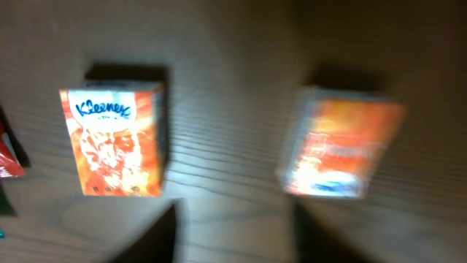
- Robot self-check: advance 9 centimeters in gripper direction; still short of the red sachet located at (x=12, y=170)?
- No
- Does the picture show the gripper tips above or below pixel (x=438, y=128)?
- Below
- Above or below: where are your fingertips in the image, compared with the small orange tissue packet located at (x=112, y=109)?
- Below
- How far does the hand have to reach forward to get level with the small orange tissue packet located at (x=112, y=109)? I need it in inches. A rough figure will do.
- 2 inches
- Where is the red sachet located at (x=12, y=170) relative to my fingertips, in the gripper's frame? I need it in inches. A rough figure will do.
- 6 inches to the left, then 1 inch down, then 3 inches forward
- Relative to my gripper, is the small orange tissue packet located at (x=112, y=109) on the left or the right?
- Left
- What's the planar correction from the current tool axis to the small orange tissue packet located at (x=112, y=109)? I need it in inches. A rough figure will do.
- 3 inches to the left and 1 inch up
